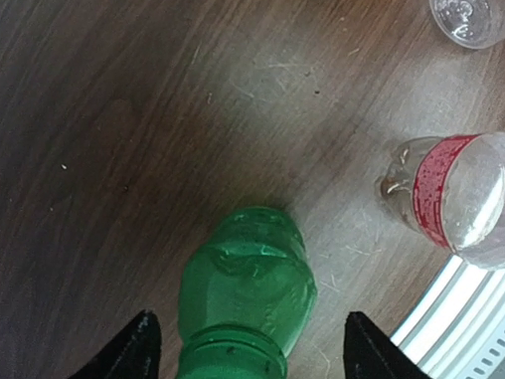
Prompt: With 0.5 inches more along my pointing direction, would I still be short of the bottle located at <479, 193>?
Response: yes

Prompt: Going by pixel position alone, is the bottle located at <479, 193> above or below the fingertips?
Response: above

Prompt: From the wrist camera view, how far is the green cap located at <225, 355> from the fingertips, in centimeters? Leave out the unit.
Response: 1.5

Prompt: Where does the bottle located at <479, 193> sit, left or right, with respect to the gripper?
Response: right

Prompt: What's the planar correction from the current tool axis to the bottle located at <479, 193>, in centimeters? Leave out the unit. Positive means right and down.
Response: [8.5, -3.1]

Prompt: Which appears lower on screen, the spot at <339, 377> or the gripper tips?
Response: the spot at <339, 377>

